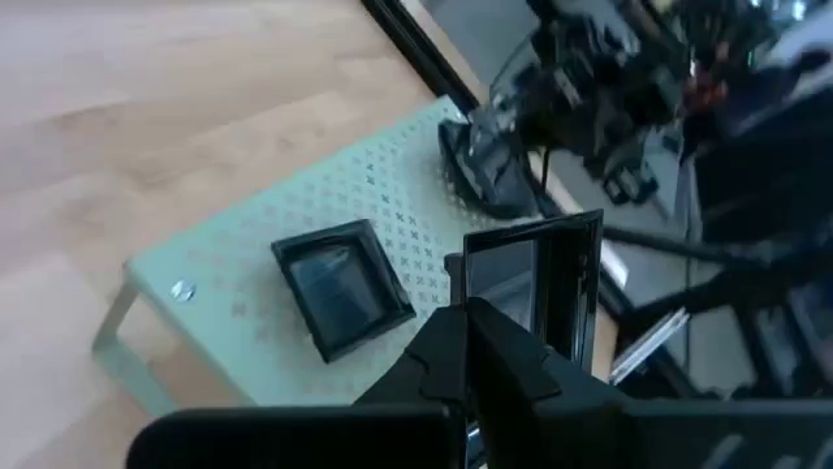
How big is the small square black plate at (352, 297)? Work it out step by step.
Actual size ~ 6.2 cm
Edge pixels: (316, 231), (370, 338)
Apparent size = sqrt((370 - 316)**2 + (338 - 231)**2) = 120 px
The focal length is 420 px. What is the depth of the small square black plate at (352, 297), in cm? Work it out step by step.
Distance = focal length * actual size / apparent size = 420 * 6.2 / 120 = 21.7 cm
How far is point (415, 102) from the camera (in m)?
0.650
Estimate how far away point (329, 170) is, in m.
0.270
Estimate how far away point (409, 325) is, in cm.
25.8
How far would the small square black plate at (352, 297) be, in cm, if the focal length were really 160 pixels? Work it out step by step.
Distance = focal length * actual size / apparent size = 160 * 6.2 / 120 = 8.3 cm
